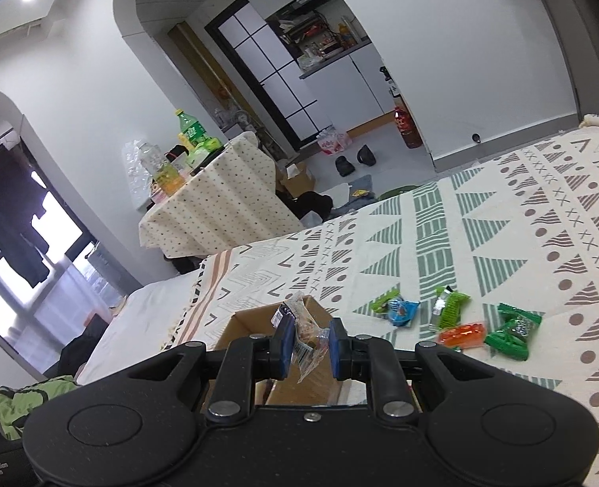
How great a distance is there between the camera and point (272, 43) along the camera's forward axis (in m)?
2.606

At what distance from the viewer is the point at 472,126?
3.918 ft

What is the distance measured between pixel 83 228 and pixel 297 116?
2600 millimetres

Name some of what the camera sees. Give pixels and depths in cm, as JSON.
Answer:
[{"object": "patterned bedspread", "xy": [542, 229], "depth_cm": 29.1}]

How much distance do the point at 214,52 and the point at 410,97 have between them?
264.2cm

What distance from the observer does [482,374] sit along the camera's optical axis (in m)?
0.064

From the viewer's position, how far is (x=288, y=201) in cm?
168.5

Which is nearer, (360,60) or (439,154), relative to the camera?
(439,154)

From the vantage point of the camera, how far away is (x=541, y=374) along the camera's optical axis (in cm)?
18.4

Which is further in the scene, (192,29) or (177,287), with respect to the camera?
(192,29)

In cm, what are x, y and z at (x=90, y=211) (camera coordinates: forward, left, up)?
(143.6, 125.0, 19.8)

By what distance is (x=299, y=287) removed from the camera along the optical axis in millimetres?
561

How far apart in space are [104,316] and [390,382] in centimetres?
302.4

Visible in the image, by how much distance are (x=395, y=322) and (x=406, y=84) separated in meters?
1.256

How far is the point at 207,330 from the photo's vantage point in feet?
2.127

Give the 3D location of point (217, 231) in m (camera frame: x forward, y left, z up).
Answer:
(0.974, 0.278, 0.042)

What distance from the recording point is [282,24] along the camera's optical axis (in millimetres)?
2376

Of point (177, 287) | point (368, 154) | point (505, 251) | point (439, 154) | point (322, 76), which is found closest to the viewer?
point (505, 251)
